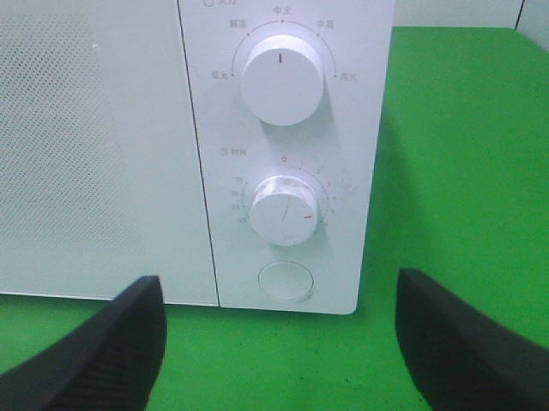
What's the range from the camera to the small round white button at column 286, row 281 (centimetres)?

About 27.1 cm.

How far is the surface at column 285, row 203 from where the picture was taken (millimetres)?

About 220 mm.

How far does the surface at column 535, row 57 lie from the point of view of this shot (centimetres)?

About 80.7 cm.

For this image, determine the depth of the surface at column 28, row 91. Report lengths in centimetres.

About 21.1 cm.

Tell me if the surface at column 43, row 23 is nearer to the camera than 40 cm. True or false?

True.

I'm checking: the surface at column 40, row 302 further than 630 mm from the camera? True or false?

False.

